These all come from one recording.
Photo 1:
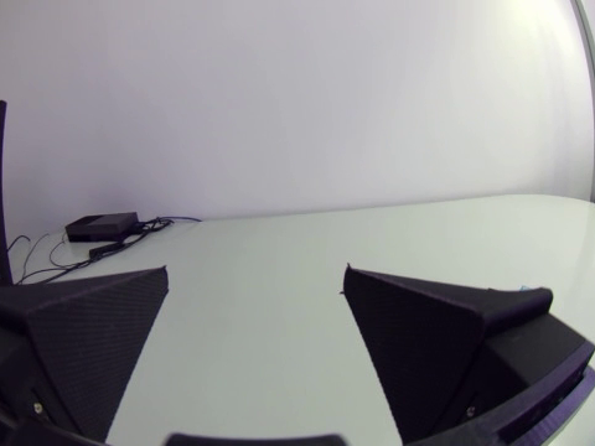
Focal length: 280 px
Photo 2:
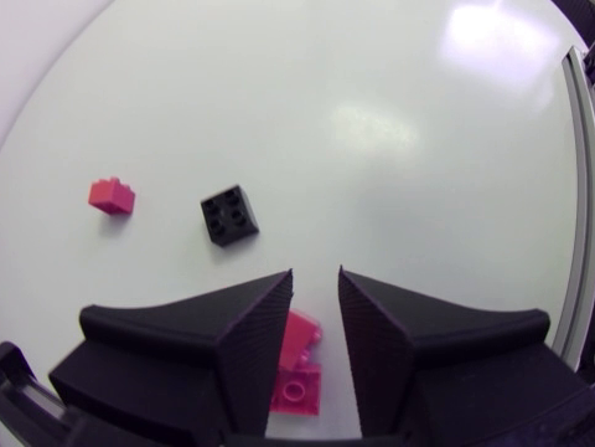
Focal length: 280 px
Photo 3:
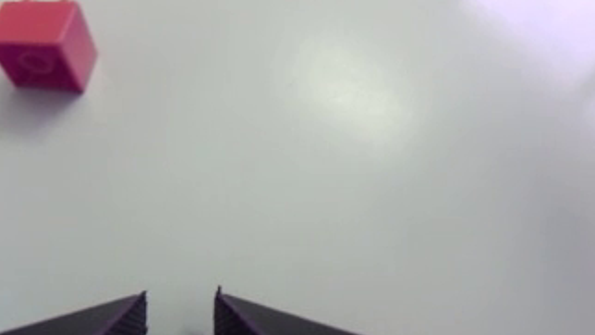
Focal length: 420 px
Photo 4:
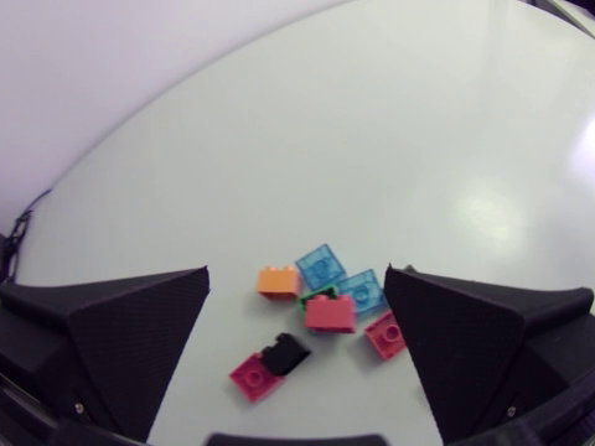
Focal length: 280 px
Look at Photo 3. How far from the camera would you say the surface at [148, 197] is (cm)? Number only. 12.9
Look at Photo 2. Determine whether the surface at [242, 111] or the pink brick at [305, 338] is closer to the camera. pink brick at [305, 338]
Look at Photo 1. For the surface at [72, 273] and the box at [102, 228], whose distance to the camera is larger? box at [102, 228]
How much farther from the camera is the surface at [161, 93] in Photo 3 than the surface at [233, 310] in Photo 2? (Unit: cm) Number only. 7.9
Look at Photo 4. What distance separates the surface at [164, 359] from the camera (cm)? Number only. 7.3
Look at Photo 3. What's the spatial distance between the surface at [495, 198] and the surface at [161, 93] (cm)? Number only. 13.6
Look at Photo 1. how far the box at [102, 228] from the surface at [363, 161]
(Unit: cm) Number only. 77.9
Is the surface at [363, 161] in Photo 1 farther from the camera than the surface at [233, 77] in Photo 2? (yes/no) yes
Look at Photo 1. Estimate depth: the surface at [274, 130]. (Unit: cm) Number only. 73.6
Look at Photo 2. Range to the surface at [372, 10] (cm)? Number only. 25.5
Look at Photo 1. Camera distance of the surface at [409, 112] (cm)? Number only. 72.0
